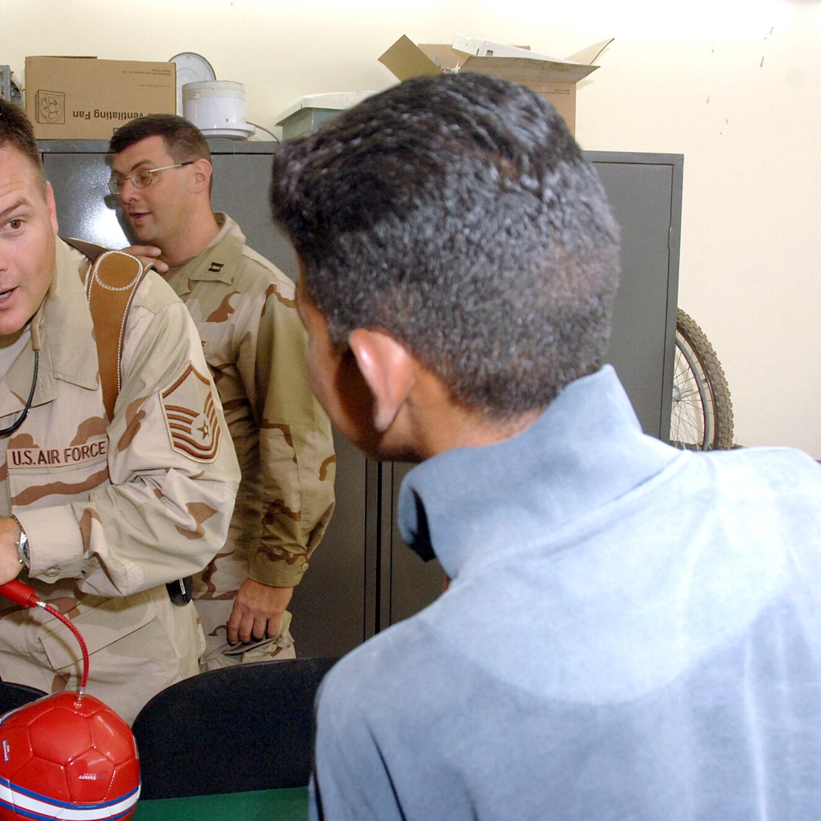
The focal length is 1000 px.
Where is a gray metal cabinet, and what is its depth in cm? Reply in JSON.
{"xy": [366, 487], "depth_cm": 204.3}
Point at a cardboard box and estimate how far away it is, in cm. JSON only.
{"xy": [500, 67], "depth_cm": 202.3}
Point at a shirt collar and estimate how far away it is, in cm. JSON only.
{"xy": [530, 476], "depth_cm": 61.8}
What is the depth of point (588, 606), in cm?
58.5
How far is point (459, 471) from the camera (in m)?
0.638
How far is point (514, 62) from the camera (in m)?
2.029
